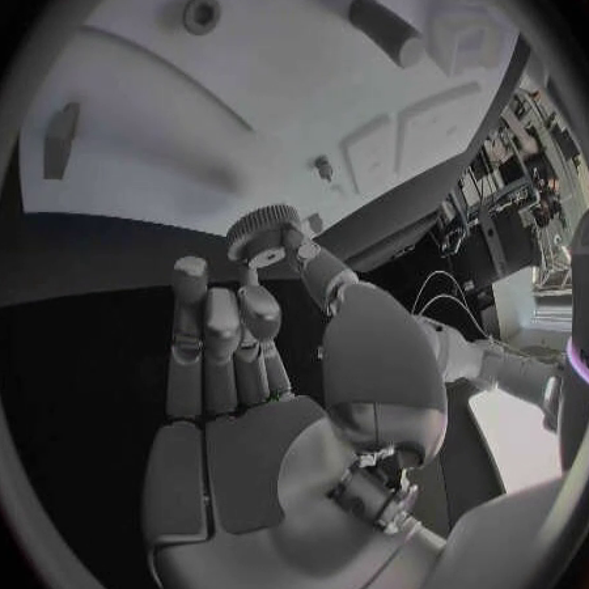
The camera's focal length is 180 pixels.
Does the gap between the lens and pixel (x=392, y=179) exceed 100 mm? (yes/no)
Yes

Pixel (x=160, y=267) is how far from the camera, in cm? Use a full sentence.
The distance from the camera to pixel (x=160, y=267) is 20 cm.

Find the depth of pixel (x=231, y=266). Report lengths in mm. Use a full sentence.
From the lens, pixel (x=231, y=266) is about 314 mm away.

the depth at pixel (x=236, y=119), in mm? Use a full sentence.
Seen from the camera, pixel (x=236, y=119) lies at a depth of 90 mm.

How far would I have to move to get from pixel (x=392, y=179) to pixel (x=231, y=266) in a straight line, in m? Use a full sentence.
The distance from pixel (x=392, y=179) to pixel (x=231, y=266) is 0.30 m.

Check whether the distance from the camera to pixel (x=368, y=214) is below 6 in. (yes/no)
No

